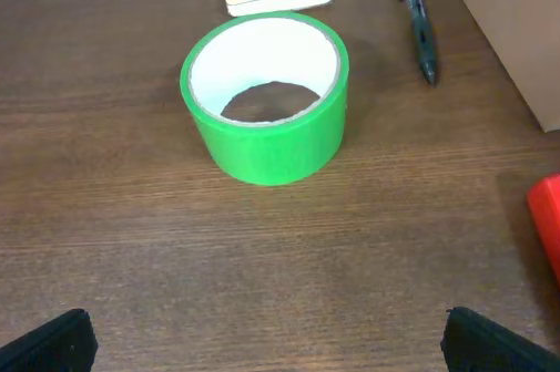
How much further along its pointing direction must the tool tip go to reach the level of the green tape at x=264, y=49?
The green tape at x=264, y=49: 17.2 cm.
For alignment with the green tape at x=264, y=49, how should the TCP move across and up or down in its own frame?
It's 0.6 cm to the left and 5.8 cm up in the gripper's frame.
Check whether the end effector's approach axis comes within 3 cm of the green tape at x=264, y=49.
no
